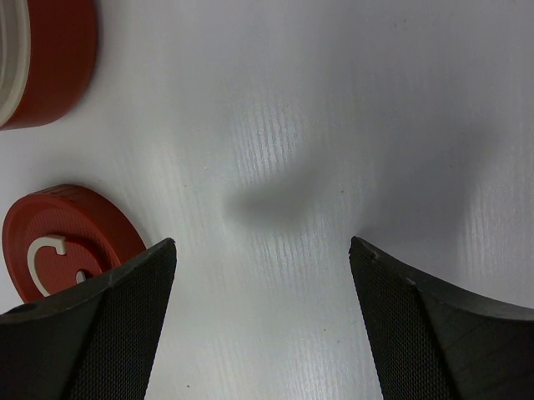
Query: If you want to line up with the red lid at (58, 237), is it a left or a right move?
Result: Left, no doubt.
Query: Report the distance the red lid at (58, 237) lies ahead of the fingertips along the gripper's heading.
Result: 1.4 inches in the pointing direction.
